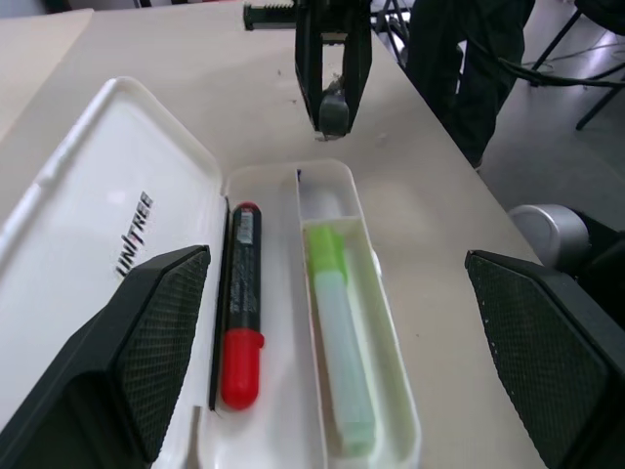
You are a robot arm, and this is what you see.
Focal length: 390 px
Input: depth from camera for the point at (311, 27)
Output: 20.9 cm.
Input: How far away does the point at (52, 94) sit from the point where this was shot?
Output: 38.4 cm.
Input: closer one? the point at (297, 291) / the point at (489, 310)
Output: The point at (489, 310).
